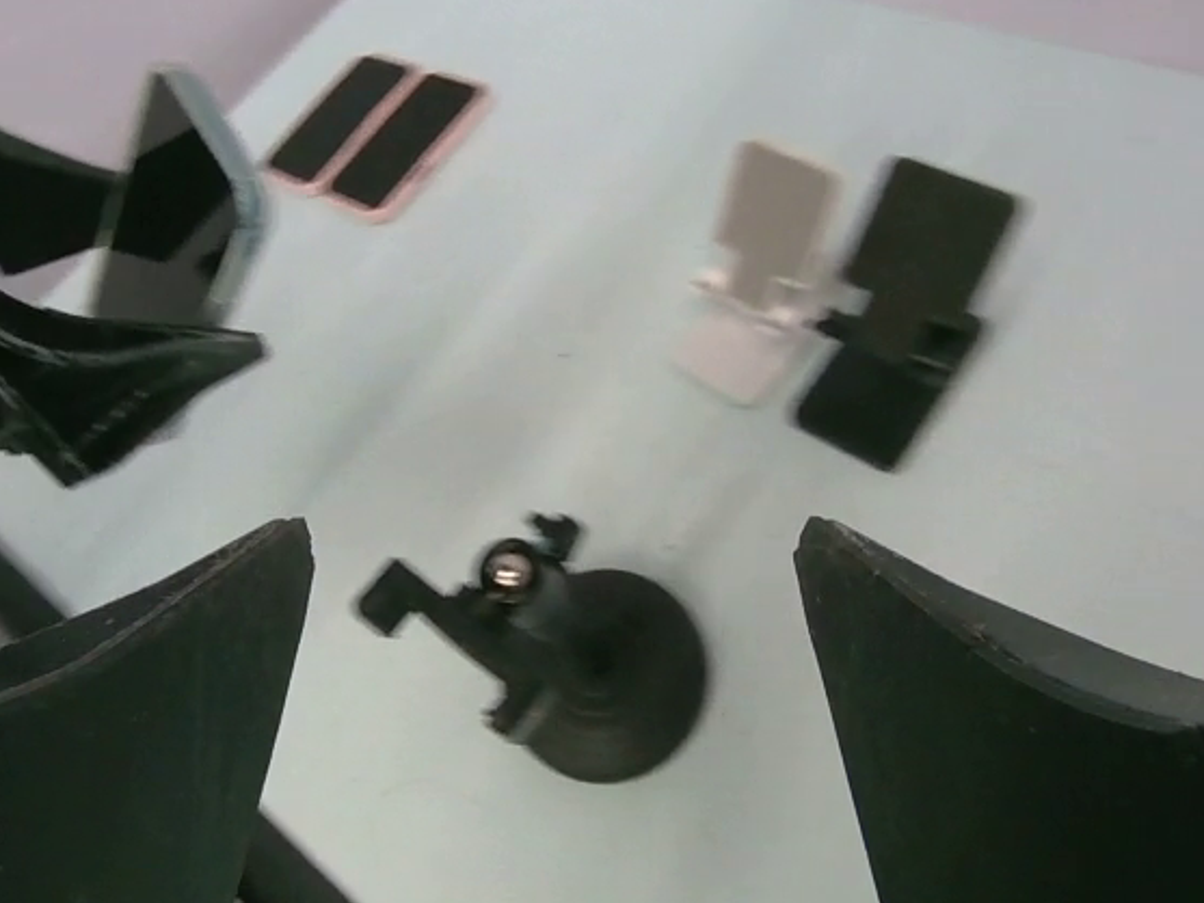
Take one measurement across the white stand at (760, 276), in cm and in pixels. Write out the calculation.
Real size ≈ 14.3 cm
Opposite edges: (723, 393), (799, 159)
Apparent size = √((799 - 723)² + (393 - 159)²) = 246 px
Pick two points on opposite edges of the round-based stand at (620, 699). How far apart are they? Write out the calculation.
Real size ≈ 10.6 cm
Opposite edges: (599, 783), (651, 582)
Apparent size = √((651 - 599)² + (783 - 582)²) = 208 px
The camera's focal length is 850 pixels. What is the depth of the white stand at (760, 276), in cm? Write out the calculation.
Depth = focal length · real size / apparent size = 850 · 14.3 / 246 = 49.4 cm
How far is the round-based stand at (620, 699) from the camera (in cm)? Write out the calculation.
Depth = focal length · real size / apparent size = 850 · 10.6 / 208 = 43.3 cm
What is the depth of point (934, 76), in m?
0.590
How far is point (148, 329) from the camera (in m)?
0.289
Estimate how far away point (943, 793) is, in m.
0.094
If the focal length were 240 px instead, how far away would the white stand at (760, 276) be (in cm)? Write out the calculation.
Depth = focal length · real size / apparent size = 240 · 14.3 / 246 = 14.0 cm
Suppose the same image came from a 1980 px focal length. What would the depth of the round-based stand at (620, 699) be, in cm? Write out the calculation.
Depth = focal length · real size / apparent size = 1980 · 10.6 / 208 = 100.9 cm
